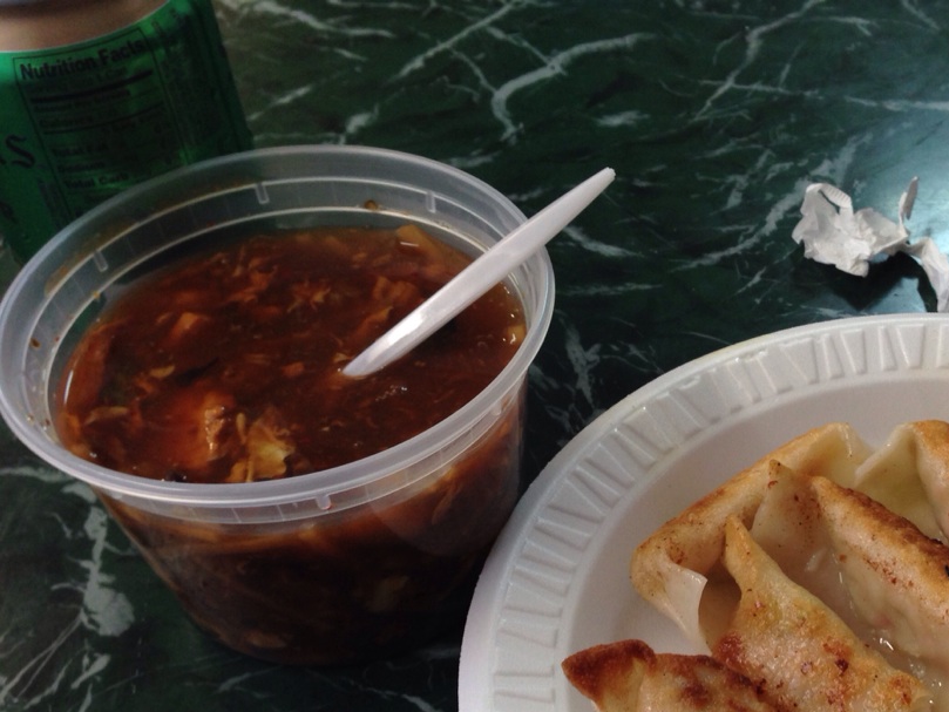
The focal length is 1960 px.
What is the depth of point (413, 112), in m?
0.625
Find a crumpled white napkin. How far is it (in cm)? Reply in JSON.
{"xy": [869, 239], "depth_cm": 56.5}
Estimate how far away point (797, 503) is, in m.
0.471
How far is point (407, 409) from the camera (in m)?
0.440
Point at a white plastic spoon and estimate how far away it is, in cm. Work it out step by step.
Location: (478, 279)
Edge pixels: (347, 374), (611, 173)
Size in pixels = √((611 - 347)² + (374 - 173)²) = 332 px
Actual size ≈ 7.5 cm
Distance from the camera = focal length · actual size / size in pixels = 1960 · 7.5 / 332 = 44.3 cm
